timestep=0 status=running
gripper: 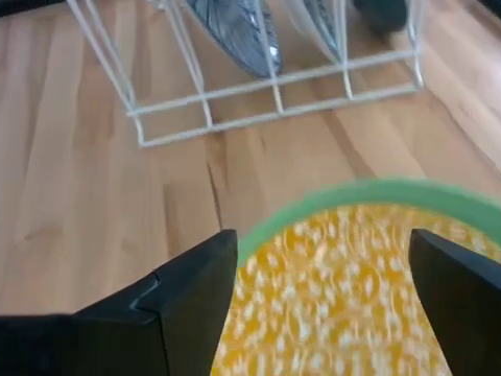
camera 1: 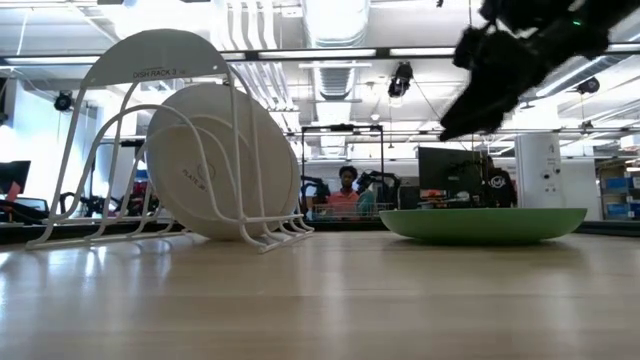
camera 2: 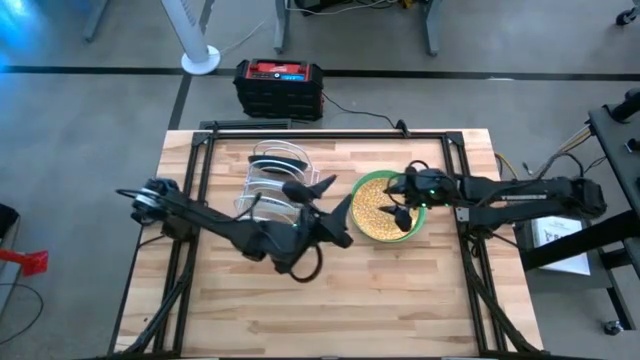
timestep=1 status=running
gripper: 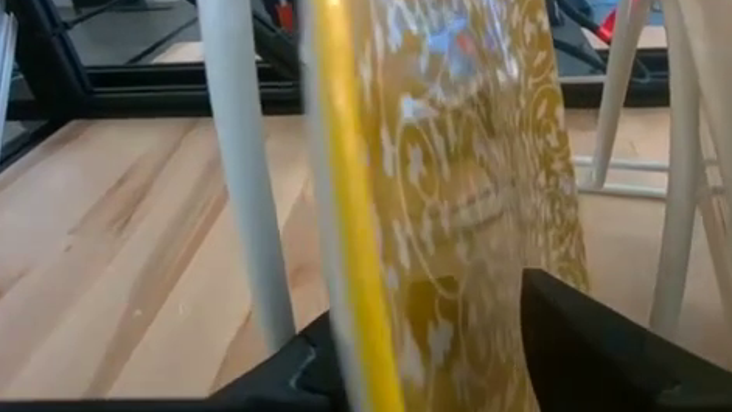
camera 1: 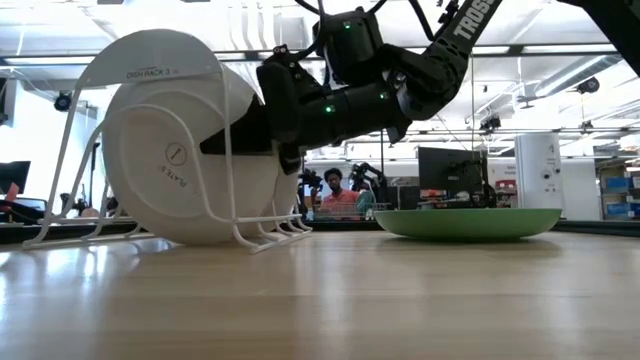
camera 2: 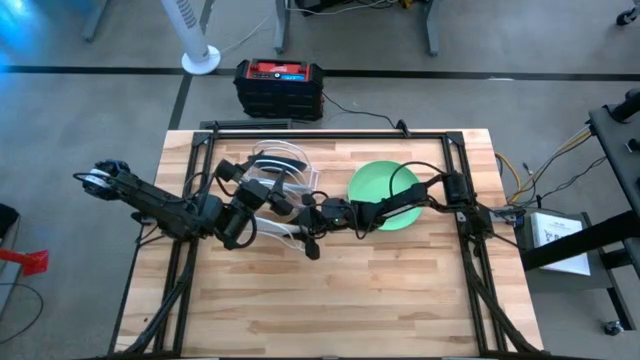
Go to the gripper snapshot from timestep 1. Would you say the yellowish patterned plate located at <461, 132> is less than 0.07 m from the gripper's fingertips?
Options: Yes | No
Yes
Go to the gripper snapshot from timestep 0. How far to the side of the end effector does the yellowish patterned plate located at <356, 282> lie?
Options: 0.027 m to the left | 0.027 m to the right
0.027 m to the right
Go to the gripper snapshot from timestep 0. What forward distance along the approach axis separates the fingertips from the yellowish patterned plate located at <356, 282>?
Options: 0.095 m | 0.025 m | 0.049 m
0.095 m
